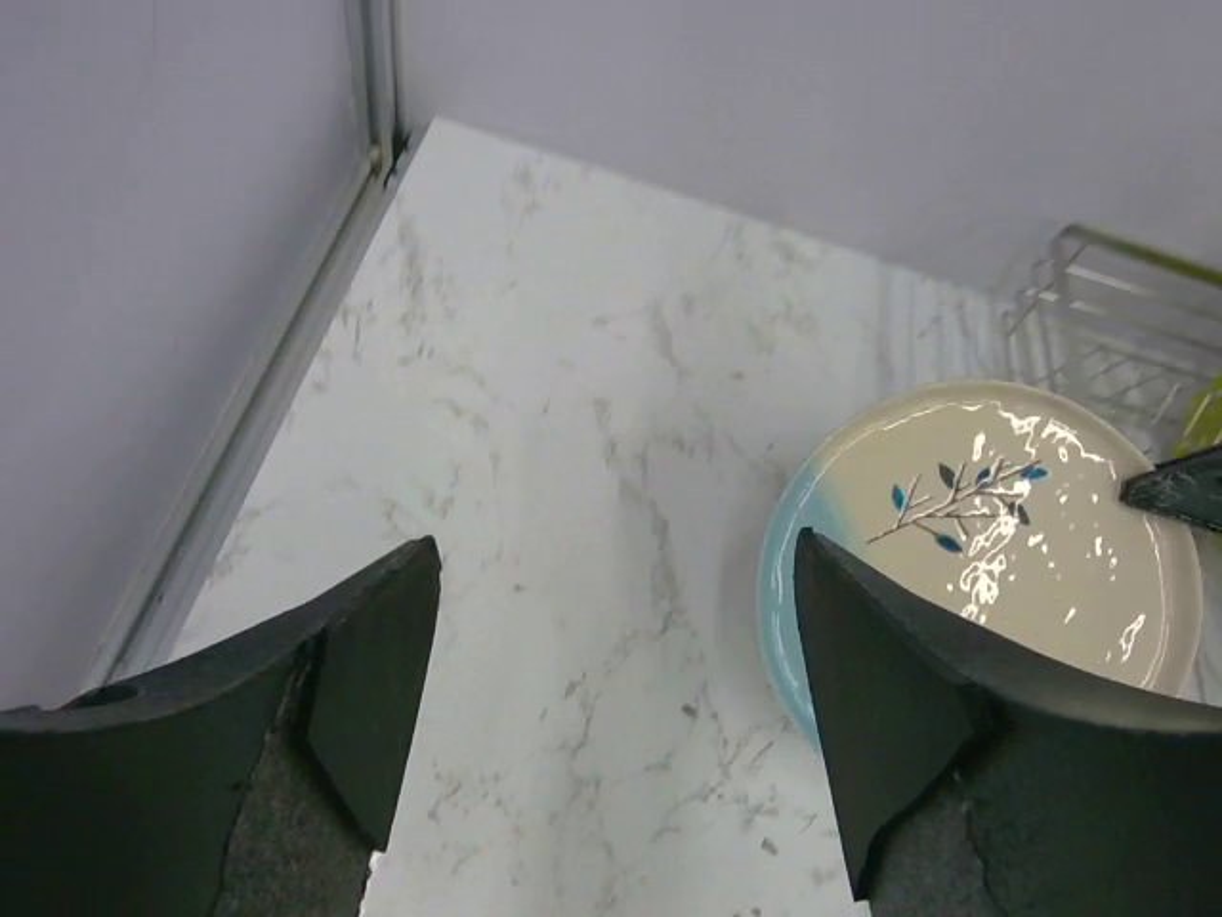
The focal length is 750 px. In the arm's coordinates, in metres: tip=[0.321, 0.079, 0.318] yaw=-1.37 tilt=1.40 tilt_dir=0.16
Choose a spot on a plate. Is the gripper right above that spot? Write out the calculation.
Plate: pixel (974, 488)
Spot straight below the gripper: (505, 765)
Error right in the image ≈ 0.203 m
Error up in the image ≈ 0.107 m
Image right, in the arm's axes = (cos(yaw), sin(yaw)) = (cos(-1.37), sin(-1.37)) = (0.199, -0.980)
Image up, in the arm's axes = (-sin(yaw), cos(yaw)) = (0.980, 0.199)
Move = error right × image right + error up × image up = 0.203 × (0.199, -0.980) + 0.107 × (0.980, 0.199) = (0.145, -0.178) m
Goal = tip + move = (0.321, 0.079) + (0.145, -0.178) = (0.466, -0.099) m
Distance to move = √(0.145² + (-0.178)²) = 0.230 m
Lined up (within 0.02 m)? 0.230 ≥ 0.02, so no
